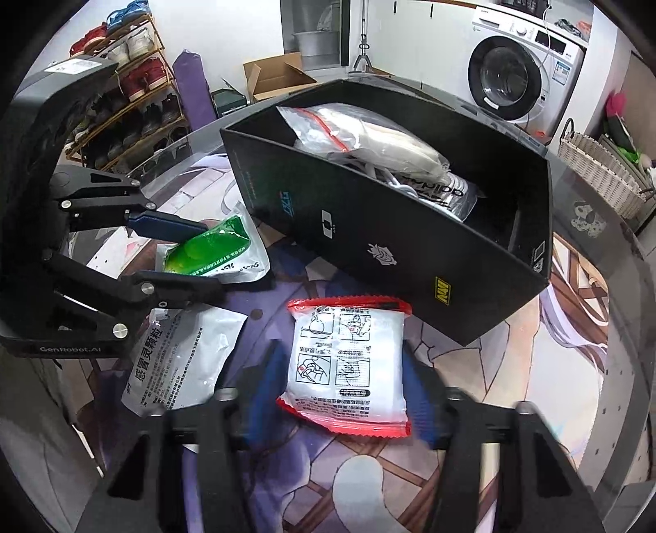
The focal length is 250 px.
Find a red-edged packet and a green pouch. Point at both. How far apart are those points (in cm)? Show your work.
Red-edged packet: pixel (348, 364), depth ≈ 10.1 cm
Green pouch: pixel (209, 250), depth ≈ 14.6 cm
Gap across the image ≈ 10.4 cm
Depth gap = 14.6 − 10.1 = 4.5 cm
Distance = √(gap across the image² + depth gap²) = √(10.4² + 4.5²) = 11.3 cm
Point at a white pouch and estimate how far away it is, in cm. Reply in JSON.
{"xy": [180, 361], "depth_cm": 11.9}
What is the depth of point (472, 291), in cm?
9.2
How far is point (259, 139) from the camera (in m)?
0.103
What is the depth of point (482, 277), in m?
0.084
